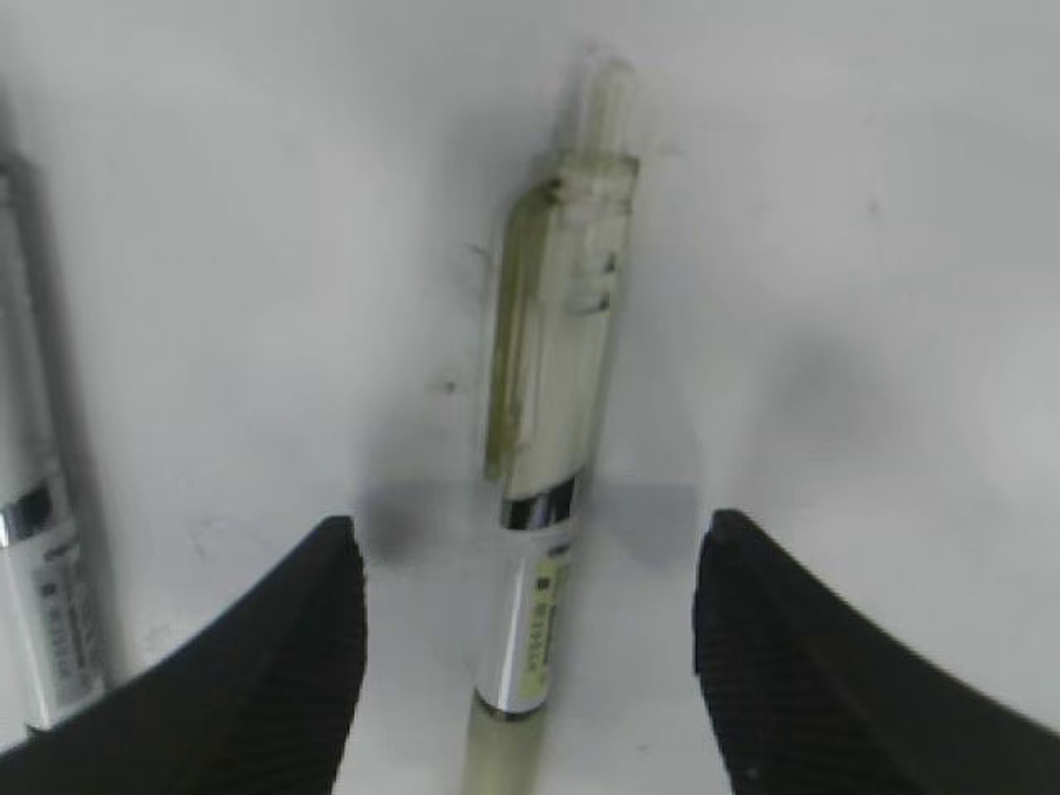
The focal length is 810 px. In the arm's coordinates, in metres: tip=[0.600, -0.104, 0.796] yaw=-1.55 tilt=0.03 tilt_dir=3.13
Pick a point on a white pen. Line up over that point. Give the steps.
White pen: at (45, 605)
Where the gripper would land: (525, 536)
Offset right in the image ≈ -0.069 m
Offset up in the image ≈ -0.008 m
Image right, in the arm's axes = (cos(yaw), sin(yaw)) = (cos(-1.55), sin(-1.55)) = (0.021, -1.000)
Image up, in the arm's axes = (-sin(yaw), cos(yaw)) = (1.000, 0.021)
Move = offset right × image right + offset up × image up = -0.069 × (0.021, -1.000) + (-0.008) × (1.000, 0.021) = (-0.009, 0.069) m
Target = tip + move = (0.600, -0.104) + (-0.009, 0.069) = (0.591, -0.035) m
Length of the move = √((-0.009)² + 0.069²) = 0.070 m
Lined up to begin with (within 0.02 m)? 0.070 ≥ 0.02, so no
